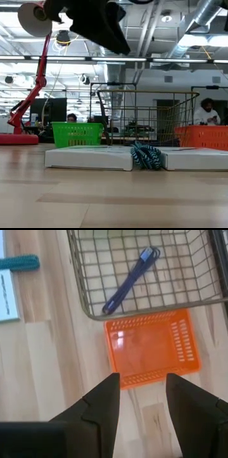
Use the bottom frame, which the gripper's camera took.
Prompt: What left-right and up-down translation of the end effector aligns it with the blue-purple strap at column 129, row 279, leaving depth alone?
a: left by 0.002 m and up by 0.035 m
b: left by 0.002 m and down by 0.035 m
Response: a

Prompt: Could you tell me how far to the left or right the orange bin at column 152, row 347 is from the fingers?
a: left by 0.043 m
b: right by 0.043 m
Response: b

